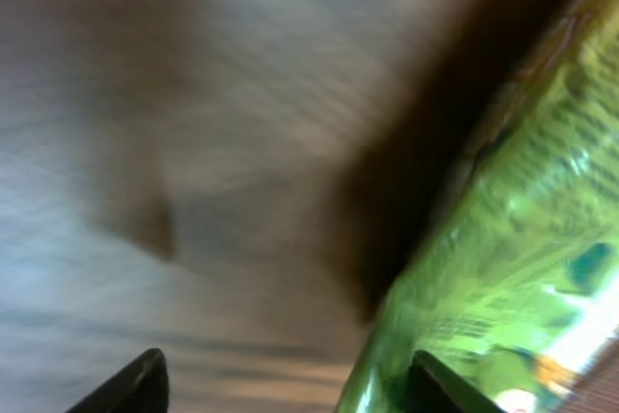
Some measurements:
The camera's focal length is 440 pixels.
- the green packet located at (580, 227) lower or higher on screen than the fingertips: higher
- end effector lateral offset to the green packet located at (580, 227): 6.9 cm right
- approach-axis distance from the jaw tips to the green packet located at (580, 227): 1.9 cm
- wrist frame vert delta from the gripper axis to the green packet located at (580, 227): 2.6 cm up
